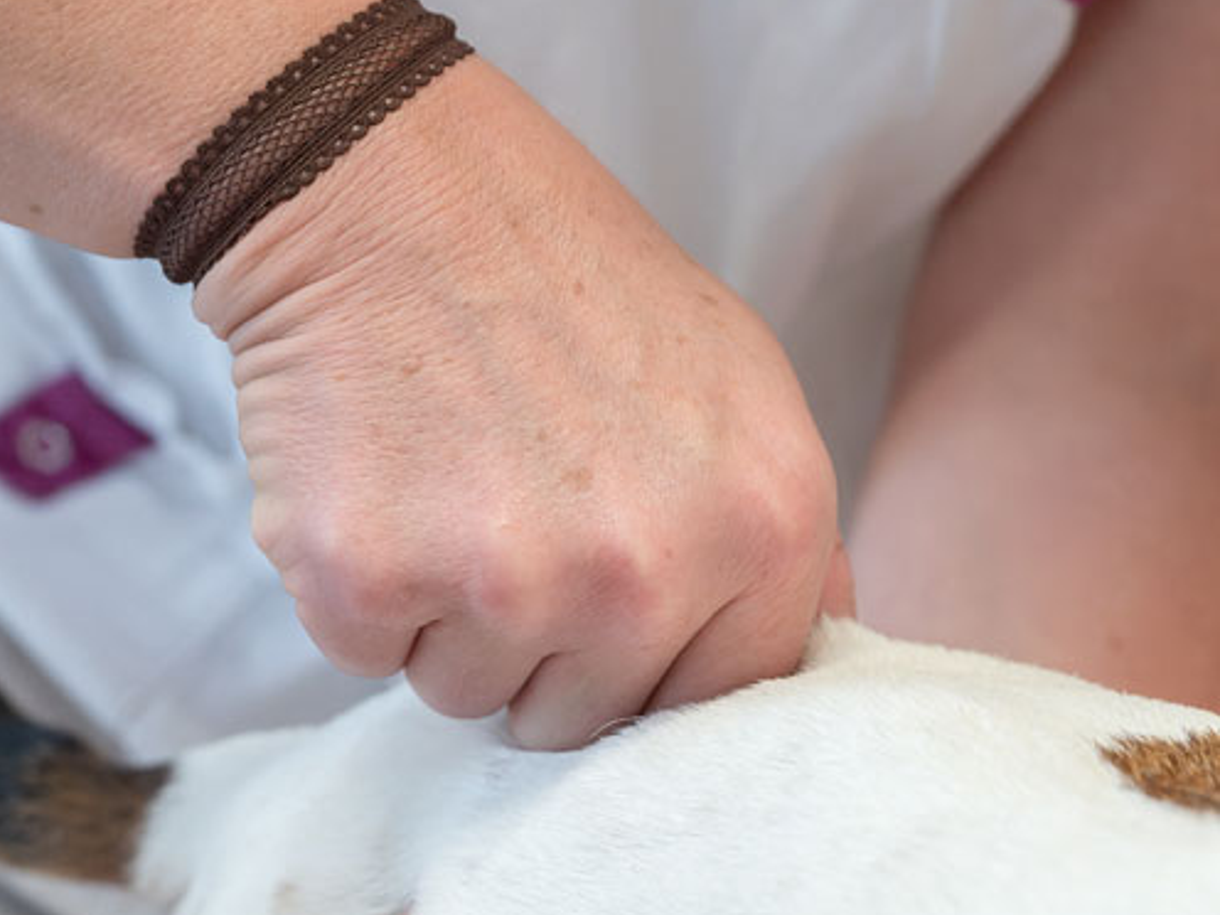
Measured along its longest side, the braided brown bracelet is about 2.4 inches.
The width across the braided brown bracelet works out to 0.6 inches.
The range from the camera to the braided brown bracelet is 16.4 inches.
